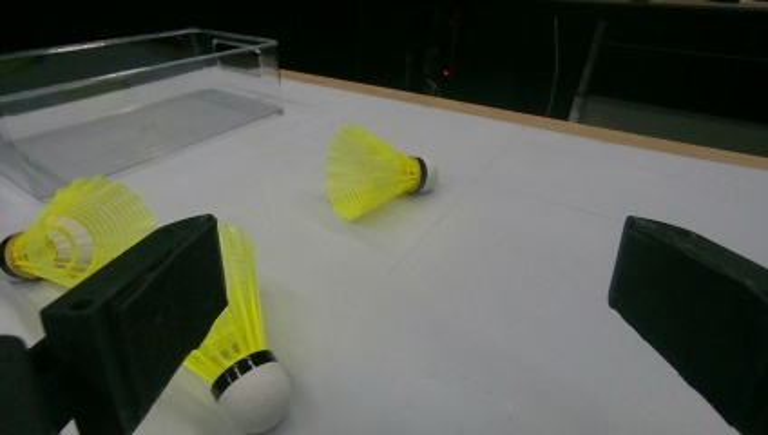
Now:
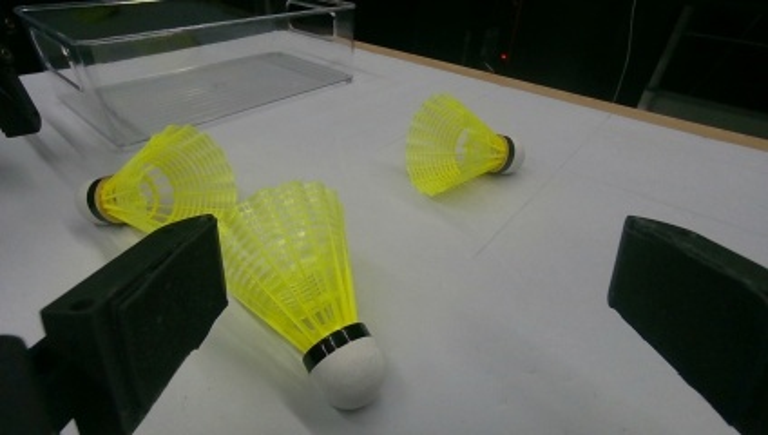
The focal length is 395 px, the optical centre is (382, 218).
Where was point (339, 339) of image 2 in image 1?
[243, 367]
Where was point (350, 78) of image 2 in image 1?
[281, 111]
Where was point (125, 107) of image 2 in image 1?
[43, 159]
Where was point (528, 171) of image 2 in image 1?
[443, 187]
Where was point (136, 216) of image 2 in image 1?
[51, 269]
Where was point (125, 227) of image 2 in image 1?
[42, 281]
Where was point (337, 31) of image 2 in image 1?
[264, 67]
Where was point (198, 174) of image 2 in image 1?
[115, 222]
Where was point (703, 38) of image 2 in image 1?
[619, 47]
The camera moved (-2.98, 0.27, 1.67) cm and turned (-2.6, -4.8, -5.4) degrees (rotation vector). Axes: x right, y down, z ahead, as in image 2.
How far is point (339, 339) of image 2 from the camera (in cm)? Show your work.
Match in image 1: (243, 367)
Lens distortion: small
With the camera's turn undone = (243, 367) rotated by (2.6, 4.8, 5.4) degrees = (269, 332)
Shift in x = 269 − 339 = -70 px
Pixels from centre = 269 − 382 = -113 px
Depth = (focal length × move right − pixels from centre × move ahead) / shift = (395 × (-2.98) − (-113) × 1.67) / (-70) = (-1177.1 − (-188.71)) / (-70) = -988.39 / (-70) = 14.1 cm
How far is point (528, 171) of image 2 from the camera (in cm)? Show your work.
Match in image 1: (443, 187)
Lens distortion: small
With the camera's turn undone = (443, 187) rotated by (2.6, 4.8, 5.4) degrees = (481, 176)
Shift in x = 481 − 528 = -47 px
Pixels from centre = 481 − 382 = 99 px
Depth = (focal length × move right − pixels from centre × move ahead) / shift = (395 × (-2.98) − 99 × 1.67) / (-47) = (-1177.1 − 165.33) / (-47) = -1342.43 / (-47) = 28.6 cm
